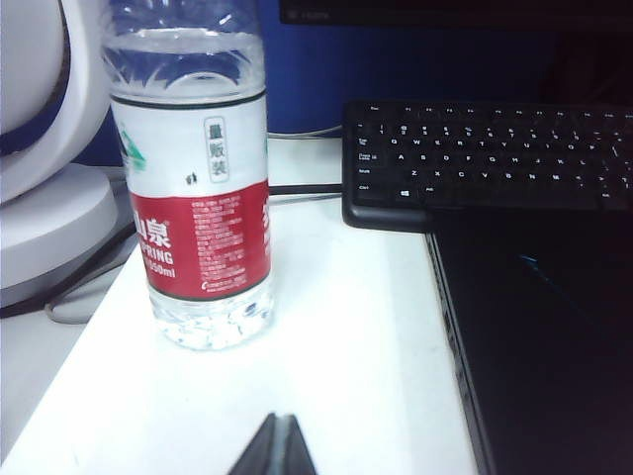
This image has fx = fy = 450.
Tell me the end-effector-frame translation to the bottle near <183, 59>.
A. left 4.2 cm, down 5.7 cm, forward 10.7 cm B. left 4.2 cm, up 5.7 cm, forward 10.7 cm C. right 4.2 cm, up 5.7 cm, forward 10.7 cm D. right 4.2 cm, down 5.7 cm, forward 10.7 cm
B
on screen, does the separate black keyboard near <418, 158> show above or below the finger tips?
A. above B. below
A
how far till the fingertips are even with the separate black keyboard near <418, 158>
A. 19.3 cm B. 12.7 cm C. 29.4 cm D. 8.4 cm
C
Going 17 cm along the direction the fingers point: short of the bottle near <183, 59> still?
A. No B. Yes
A
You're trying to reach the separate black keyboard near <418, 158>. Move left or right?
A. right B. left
A
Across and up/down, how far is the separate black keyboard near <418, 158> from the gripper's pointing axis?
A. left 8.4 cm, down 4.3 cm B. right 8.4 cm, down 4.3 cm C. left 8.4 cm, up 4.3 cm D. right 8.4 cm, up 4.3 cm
B
